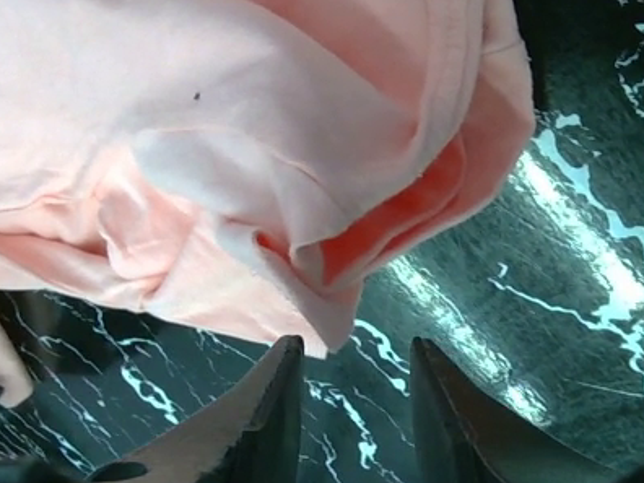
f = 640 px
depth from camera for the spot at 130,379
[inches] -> 16.6in
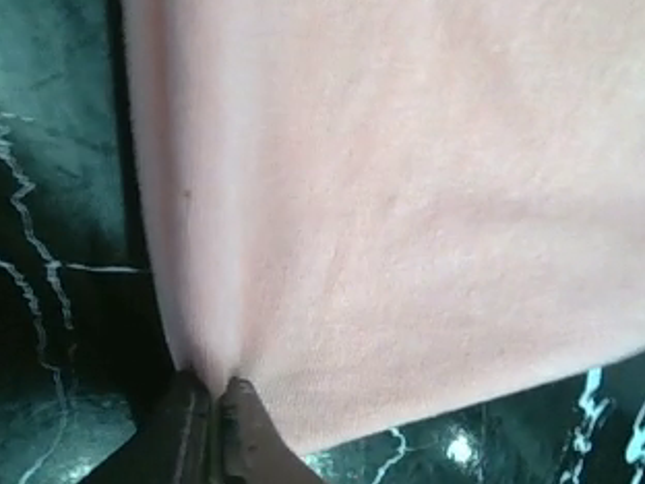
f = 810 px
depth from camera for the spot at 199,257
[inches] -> 5.2in
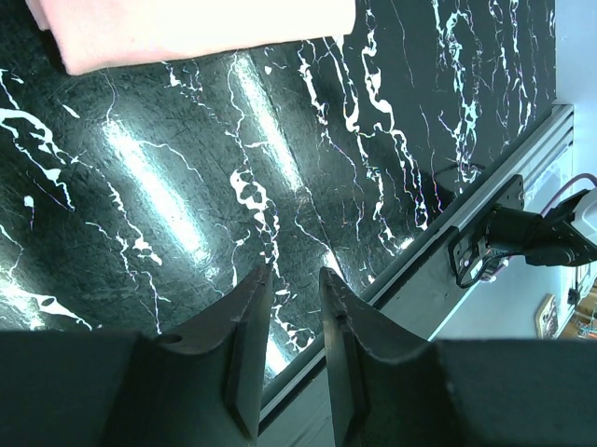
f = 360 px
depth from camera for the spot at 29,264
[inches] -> 8.7in
